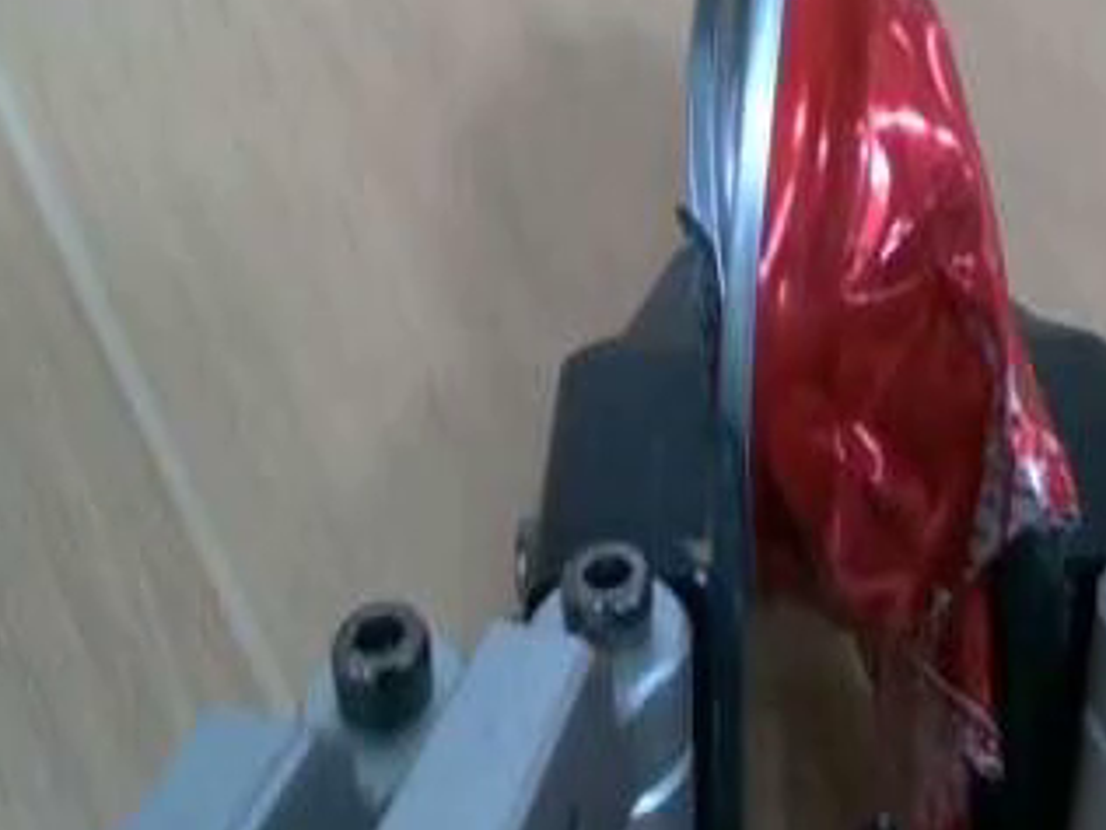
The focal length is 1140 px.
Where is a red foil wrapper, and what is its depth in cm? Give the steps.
Position in the image: (904, 446)
Edges: (757, 365), (1030, 365)
Span in pixels = 1030 - 757 = 273 px
Actual span ~ 2.5 cm
Distance from the camera = focal length * actual span / span in pixels = 1140 * 2.5 / 273 = 10.4 cm
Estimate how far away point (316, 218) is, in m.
0.166
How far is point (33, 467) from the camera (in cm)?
15.4
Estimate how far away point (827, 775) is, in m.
0.145
